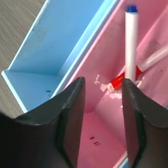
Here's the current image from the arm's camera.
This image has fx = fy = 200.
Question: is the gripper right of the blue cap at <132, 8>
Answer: No

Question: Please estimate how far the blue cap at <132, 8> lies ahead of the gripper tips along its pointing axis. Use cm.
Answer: About 5.4 cm.

